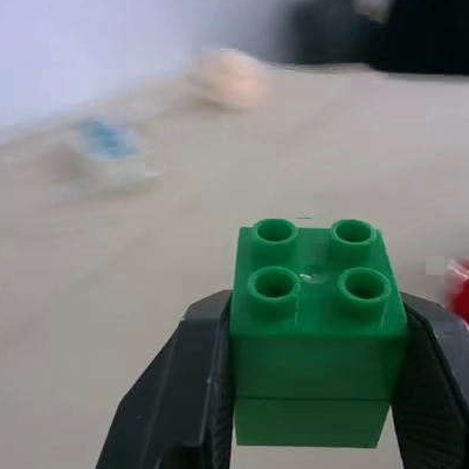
**Question:** How much is the width of the green cube at pixel (311, 333)?
A) 30 mm B) 16 mm
**Answer:** A

**Question:** The green cube at pixel (311, 333), length end to end?
A) 22 mm B) 101 mm C) 219 mm D) 47 mm
**Answer:** D

